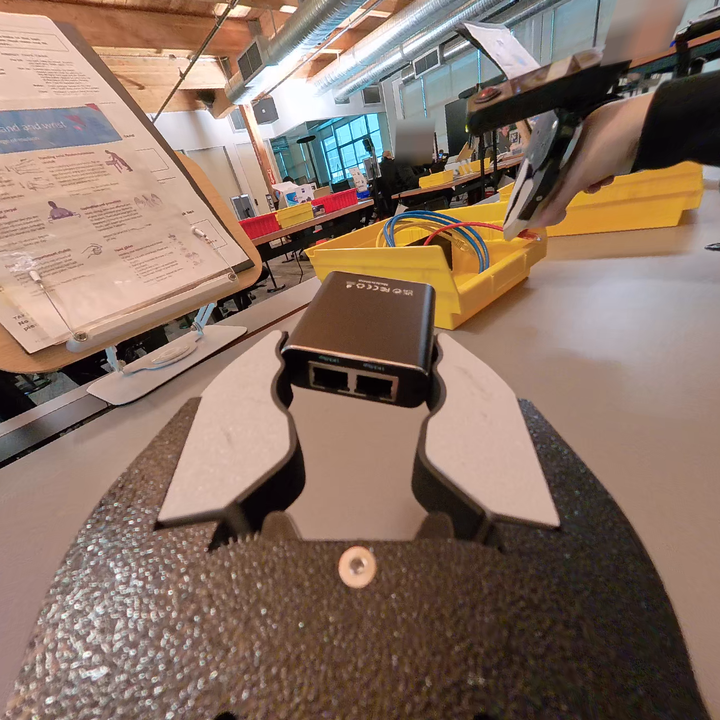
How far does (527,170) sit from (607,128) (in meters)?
0.076

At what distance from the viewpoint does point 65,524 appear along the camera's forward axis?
0.795ft

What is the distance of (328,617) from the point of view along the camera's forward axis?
0.044 meters

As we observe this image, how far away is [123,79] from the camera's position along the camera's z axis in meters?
4.775

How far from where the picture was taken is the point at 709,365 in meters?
0.221

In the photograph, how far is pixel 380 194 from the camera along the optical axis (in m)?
4.039

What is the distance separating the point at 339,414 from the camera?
27.8cm

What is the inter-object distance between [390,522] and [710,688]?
5.02 inches

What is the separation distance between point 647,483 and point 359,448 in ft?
0.565

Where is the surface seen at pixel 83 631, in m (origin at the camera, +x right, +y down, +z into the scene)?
(-0.041, 0.041, 0.045)

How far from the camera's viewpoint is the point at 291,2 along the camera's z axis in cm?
396.3

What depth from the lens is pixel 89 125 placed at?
402mm

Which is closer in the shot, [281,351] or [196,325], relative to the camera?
[281,351]

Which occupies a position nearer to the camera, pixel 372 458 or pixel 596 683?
pixel 596 683

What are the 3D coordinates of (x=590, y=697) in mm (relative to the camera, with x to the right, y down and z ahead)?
(28, 42, 37)

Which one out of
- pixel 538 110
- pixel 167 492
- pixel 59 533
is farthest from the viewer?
pixel 538 110

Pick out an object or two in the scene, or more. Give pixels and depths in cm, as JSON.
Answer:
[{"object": "boxy black metal switch", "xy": [366, 323], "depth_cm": 11.3}]

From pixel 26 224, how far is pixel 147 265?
116 mm
